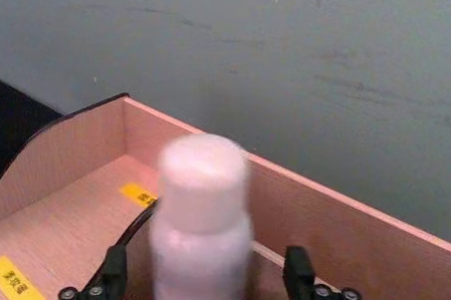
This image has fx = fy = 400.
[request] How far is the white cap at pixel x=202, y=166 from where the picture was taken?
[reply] 14.5 centimeters.
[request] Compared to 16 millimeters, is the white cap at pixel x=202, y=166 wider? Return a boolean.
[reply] True
